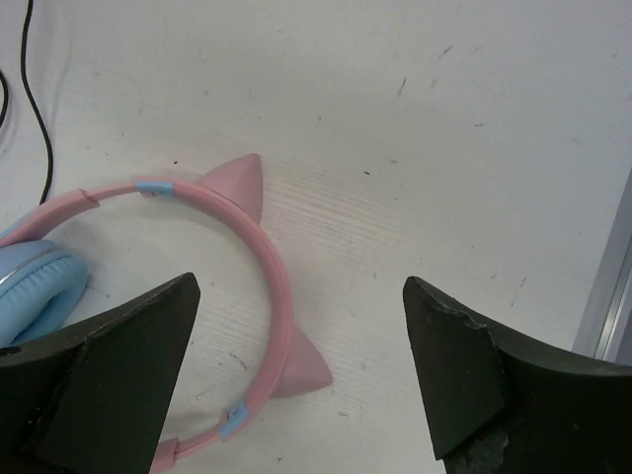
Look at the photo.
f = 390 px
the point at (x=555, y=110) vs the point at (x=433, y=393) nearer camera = point at (x=433, y=393)
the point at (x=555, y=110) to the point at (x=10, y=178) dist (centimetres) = 40
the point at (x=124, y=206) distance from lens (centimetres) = 27
